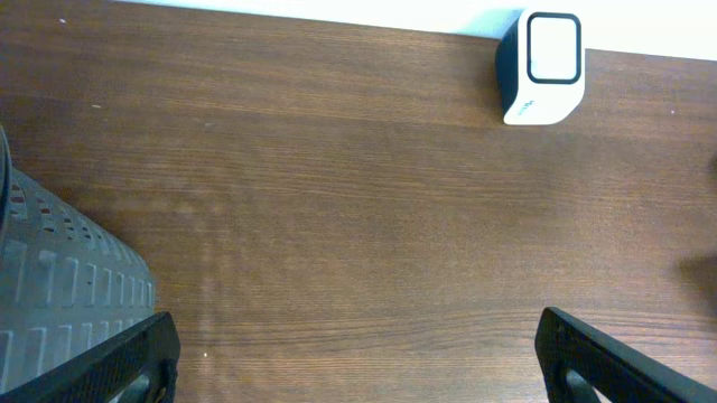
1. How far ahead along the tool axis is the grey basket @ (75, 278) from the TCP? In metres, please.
0.092 metres
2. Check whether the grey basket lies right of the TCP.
nope
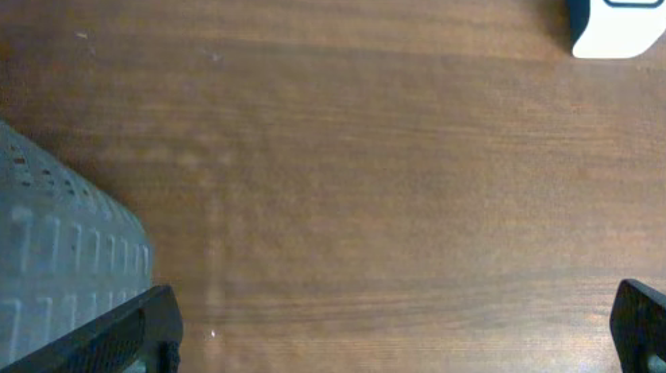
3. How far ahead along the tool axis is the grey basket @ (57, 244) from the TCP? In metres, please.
0.092 metres
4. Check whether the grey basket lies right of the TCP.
nope
